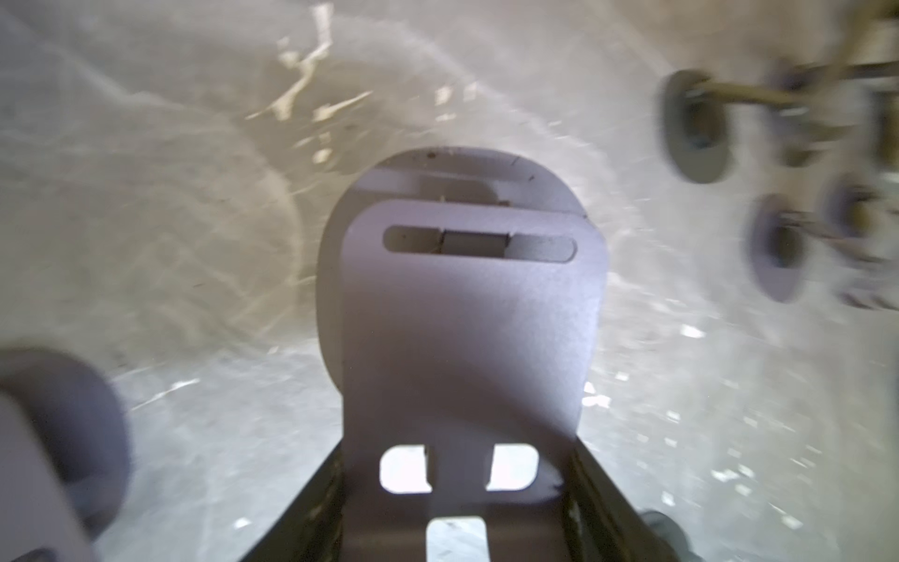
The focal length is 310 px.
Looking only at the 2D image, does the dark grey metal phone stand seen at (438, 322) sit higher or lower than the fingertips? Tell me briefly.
In the 2D image, the dark grey metal phone stand seen at (438, 322) appears higher than the fingertips.
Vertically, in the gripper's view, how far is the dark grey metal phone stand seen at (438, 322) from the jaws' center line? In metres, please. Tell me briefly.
That's 0.048 m up, gripper frame.
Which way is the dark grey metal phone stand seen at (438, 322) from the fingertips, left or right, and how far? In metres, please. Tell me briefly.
My estimate is 0.003 m left.
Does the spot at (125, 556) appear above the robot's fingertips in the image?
No.
